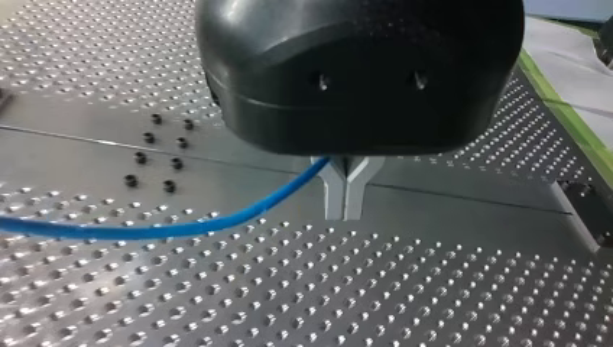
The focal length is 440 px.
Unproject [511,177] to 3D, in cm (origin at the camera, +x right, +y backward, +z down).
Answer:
(22.8, -50.3, -1.2)

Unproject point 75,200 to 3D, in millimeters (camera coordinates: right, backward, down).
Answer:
(-181, -339, 10)

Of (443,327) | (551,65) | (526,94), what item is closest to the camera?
(443,327)

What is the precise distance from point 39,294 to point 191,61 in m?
0.33

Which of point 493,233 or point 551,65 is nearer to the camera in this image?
point 493,233

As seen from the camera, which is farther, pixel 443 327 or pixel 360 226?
pixel 360 226

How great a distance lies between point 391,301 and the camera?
336 millimetres

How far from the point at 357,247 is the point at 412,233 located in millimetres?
60

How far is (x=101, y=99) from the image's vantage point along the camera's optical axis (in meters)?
0.44

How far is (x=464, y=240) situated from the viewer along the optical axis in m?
0.41

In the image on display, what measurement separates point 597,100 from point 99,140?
0.77 m

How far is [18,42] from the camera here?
18.63 inches

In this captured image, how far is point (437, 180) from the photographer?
466 millimetres

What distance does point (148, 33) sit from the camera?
551 millimetres

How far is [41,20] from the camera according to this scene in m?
0.52

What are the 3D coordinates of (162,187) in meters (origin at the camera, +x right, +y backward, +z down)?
(-0.124, -0.368, 0.000)

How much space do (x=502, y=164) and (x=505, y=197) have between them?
0.06m

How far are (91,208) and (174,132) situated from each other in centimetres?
11.6

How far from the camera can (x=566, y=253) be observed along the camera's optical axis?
426mm

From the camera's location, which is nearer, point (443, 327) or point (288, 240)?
point (443, 327)

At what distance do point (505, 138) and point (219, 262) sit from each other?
416mm

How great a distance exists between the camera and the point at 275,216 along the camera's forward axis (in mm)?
373

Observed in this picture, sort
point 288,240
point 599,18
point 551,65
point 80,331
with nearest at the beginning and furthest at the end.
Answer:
point 80,331 < point 288,240 < point 551,65 < point 599,18
